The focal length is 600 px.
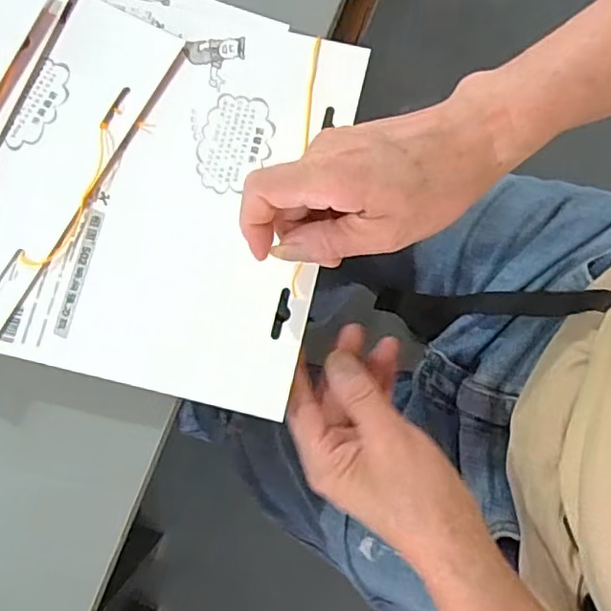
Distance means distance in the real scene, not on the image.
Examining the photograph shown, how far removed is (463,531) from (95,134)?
30.6 cm

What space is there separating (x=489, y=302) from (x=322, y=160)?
8.68 inches

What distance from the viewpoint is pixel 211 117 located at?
1.190 ft

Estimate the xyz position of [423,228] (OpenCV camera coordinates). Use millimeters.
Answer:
(58, -38, 294)

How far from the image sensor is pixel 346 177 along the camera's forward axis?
0.903 feet

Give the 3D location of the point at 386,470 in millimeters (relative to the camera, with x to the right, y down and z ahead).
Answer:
(43, 88, 330)

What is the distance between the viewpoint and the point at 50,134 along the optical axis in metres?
0.354

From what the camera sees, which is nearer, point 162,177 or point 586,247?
point 162,177

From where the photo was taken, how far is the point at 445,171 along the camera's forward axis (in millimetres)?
284

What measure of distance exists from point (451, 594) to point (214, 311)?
193 millimetres

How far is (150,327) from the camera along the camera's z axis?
0.345 meters

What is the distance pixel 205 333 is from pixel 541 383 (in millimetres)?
209

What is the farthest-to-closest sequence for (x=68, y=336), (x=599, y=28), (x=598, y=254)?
1. (x=598, y=254)
2. (x=68, y=336)
3. (x=599, y=28)

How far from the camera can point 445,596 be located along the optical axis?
31.6 cm

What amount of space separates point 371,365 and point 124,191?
184 mm

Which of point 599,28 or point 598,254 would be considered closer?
point 599,28

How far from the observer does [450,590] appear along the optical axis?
315 millimetres

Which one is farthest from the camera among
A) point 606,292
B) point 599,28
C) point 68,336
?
point 606,292

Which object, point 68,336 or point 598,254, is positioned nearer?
point 68,336

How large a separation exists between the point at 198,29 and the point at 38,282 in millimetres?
186

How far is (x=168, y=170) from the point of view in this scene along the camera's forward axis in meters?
0.355

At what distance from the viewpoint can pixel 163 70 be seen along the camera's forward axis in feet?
1.189

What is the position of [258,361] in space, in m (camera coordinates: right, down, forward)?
(-0.028, 0.032, 0.345)
